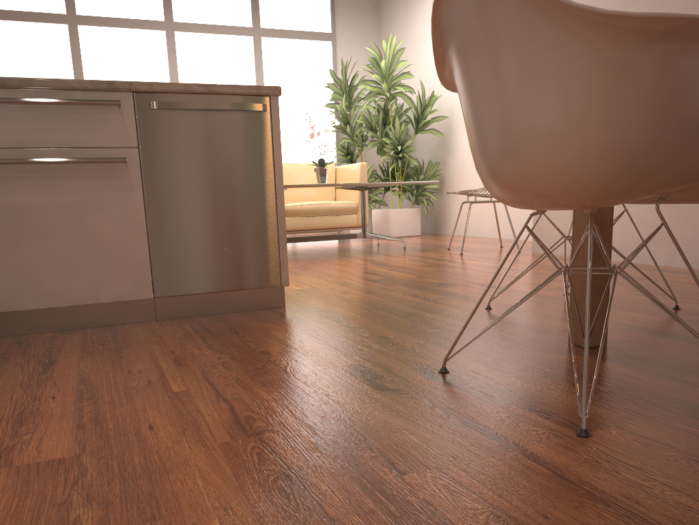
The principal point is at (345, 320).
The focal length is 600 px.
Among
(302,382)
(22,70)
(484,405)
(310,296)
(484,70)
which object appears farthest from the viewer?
(22,70)

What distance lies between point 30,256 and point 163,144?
2.09 ft

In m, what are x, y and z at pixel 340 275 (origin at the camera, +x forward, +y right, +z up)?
(3.57, -0.02, 0.27)

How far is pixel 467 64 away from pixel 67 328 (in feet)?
5.78

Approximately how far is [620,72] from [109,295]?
6.24 ft

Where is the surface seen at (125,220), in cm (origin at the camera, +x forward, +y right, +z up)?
(228, -83, 38)

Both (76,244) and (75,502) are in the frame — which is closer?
(75,502)

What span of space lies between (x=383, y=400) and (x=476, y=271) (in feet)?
7.58

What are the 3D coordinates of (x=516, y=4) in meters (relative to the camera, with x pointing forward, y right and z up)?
(1.07, 0.30, 0.56)

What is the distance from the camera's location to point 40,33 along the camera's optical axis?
641 centimetres

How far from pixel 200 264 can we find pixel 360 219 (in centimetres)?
392

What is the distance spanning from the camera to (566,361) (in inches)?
63.3

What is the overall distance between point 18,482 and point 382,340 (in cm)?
115

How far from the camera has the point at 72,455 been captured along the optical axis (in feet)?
3.69

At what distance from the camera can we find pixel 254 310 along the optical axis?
254 cm

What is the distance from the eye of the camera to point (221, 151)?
7.77 feet

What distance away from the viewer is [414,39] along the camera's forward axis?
277 inches

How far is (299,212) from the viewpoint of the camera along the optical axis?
5909 millimetres

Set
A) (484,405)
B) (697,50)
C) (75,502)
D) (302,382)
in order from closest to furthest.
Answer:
(75,502) < (697,50) < (484,405) < (302,382)

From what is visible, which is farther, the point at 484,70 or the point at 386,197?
the point at 386,197

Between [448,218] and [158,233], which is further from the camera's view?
[448,218]

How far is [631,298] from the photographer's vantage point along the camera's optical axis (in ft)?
8.17

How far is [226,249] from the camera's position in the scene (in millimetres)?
2441
